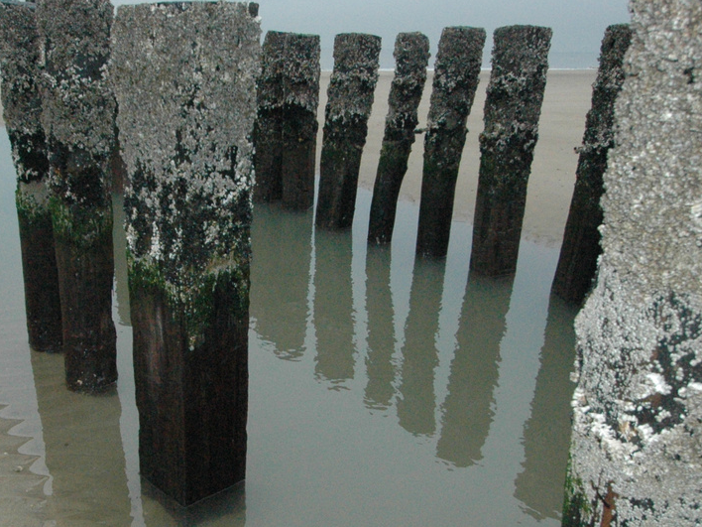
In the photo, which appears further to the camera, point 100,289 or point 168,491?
point 100,289

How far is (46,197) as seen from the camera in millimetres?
5016

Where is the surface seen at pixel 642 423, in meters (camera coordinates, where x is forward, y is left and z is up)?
(1.79, -0.67, -0.38)

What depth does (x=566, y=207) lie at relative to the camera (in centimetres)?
1136

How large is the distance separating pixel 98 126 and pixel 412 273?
4.60m

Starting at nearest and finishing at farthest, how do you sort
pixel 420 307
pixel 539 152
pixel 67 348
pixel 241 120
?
pixel 241 120 → pixel 67 348 → pixel 420 307 → pixel 539 152

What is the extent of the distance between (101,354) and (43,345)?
33.0 inches

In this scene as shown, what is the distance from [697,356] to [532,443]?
3.37 m

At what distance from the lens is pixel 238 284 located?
11.5 ft

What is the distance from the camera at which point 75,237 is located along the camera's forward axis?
444 cm

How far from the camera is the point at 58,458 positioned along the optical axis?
13.1ft

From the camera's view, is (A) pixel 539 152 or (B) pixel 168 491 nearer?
(B) pixel 168 491

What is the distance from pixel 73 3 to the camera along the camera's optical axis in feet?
13.9

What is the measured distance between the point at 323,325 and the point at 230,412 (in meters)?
3.14

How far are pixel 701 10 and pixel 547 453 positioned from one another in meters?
3.66

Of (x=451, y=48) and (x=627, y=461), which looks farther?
(x=451, y=48)

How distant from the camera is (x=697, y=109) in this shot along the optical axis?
162 cm

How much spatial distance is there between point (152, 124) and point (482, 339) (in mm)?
4122

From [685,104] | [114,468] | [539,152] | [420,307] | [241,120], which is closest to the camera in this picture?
[685,104]

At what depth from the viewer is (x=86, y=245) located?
4473 mm

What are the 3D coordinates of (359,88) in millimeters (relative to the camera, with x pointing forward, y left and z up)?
(9591, -46, 2140)

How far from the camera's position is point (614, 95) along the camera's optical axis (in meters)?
6.99

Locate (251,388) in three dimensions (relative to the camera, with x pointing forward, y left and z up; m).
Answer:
(5.23, 0.74, -0.91)
